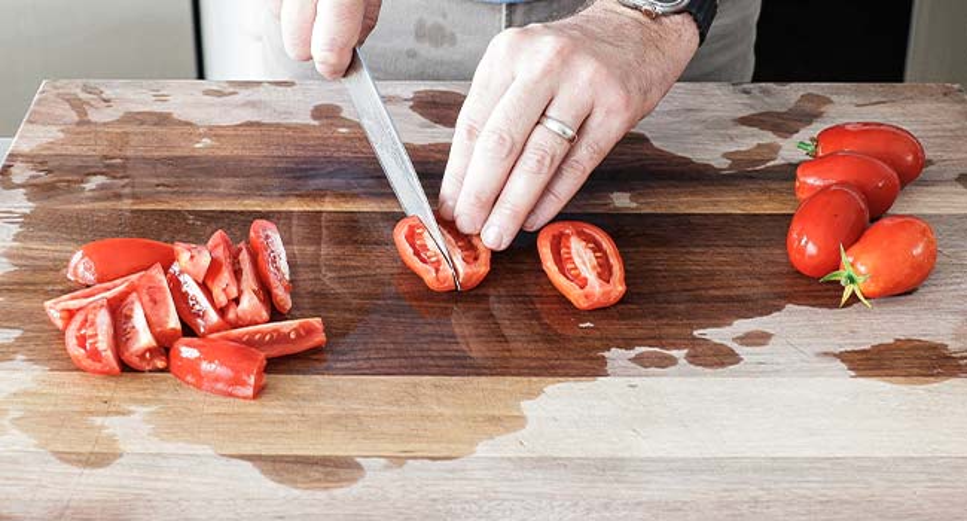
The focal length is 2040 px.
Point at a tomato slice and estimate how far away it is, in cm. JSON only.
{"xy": [278, 337], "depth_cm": 104.9}
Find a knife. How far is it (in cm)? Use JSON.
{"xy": [393, 152], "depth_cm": 114.1}
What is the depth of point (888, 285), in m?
1.102
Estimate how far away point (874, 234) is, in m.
1.122
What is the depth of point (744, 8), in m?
1.411
